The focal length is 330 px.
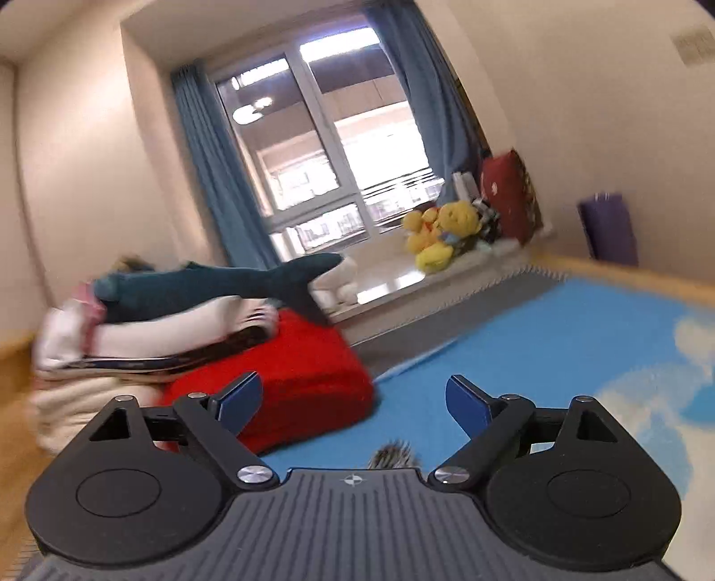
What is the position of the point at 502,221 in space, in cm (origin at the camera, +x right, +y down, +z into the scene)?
(63.2, -33.6, 128.6)

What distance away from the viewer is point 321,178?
6.683ft

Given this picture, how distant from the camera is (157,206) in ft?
3.795

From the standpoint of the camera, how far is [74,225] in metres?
1.075

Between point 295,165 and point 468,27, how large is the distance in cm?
135.4

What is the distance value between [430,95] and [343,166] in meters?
0.717

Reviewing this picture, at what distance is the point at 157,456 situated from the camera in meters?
0.056

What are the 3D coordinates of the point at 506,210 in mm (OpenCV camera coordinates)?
(635, -374, 1239)

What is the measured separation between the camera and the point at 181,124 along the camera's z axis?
163.7cm

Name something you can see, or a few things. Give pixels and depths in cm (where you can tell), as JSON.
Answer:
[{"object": "window", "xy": [321, 134]}, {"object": "dark plush shark", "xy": [223, 281], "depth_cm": 89.7}]

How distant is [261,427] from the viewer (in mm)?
748

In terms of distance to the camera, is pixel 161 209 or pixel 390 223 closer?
pixel 161 209

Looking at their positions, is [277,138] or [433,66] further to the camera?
[277,138]

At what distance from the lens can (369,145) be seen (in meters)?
1.976

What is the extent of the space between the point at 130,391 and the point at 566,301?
129.3 cm

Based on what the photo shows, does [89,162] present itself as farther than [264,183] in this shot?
No

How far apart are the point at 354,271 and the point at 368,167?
98.6 centimetres

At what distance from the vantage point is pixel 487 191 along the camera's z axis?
1.334m
